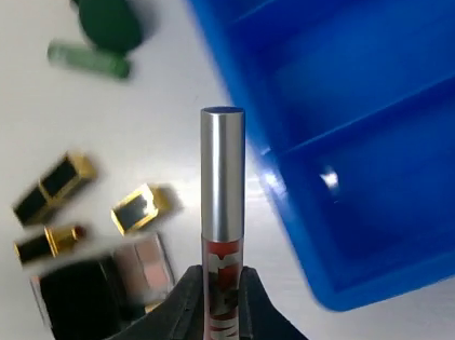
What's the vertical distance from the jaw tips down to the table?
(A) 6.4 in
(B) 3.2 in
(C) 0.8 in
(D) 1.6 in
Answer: A
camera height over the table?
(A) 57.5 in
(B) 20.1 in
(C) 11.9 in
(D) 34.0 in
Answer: C
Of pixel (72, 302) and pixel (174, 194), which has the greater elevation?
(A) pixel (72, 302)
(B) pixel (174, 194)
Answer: A
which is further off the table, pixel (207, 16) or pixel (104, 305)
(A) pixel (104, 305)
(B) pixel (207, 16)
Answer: B
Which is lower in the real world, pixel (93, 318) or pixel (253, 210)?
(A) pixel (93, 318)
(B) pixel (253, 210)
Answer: B
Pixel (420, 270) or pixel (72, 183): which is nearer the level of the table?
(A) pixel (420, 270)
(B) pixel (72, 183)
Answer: B
